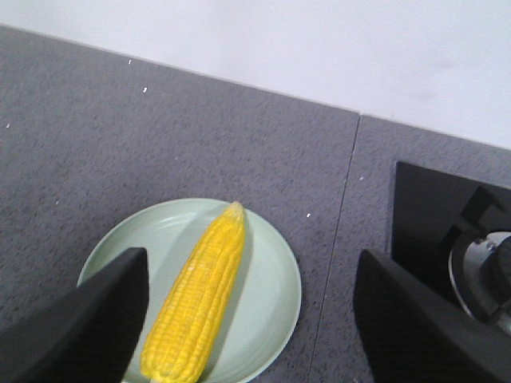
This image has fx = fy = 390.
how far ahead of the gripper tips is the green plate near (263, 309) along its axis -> It's 19.2 centimetres.
